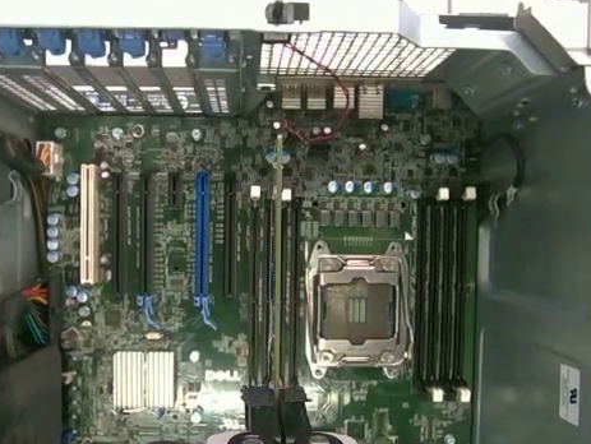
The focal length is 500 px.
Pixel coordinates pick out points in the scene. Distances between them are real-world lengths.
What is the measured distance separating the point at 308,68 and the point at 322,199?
97mm

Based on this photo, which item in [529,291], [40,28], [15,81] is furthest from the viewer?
[529,291]

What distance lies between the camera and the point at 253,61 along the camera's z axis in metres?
0.313

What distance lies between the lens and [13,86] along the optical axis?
28.8 cm

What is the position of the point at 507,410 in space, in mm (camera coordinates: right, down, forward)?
(142, 127, 342)

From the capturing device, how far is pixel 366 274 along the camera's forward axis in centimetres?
37.4

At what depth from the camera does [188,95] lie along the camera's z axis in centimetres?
31.7

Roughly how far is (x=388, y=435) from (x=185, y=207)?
23.1 cm

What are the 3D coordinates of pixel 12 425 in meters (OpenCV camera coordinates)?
(-0.158, 0.113, 0.261)

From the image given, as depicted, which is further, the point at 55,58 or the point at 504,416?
the point at 504,416

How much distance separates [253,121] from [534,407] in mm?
265

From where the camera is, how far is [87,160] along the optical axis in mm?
362

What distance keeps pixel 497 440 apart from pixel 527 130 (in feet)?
0.692

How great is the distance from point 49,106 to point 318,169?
0.196 metres

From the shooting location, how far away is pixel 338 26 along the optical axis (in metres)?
0.230

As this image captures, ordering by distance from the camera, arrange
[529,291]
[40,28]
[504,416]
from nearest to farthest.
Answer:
[40,28] → [529,291] → [504,416]

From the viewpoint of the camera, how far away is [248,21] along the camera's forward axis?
22.5 cm

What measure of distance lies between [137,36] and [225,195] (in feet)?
0.471

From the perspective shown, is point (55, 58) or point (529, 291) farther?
point (529, 291)

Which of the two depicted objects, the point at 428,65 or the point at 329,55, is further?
the point at 428,65

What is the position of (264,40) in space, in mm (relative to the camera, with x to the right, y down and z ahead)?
(-15, -87, 244)

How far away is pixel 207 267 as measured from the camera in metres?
0.367

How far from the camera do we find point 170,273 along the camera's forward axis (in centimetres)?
36.6
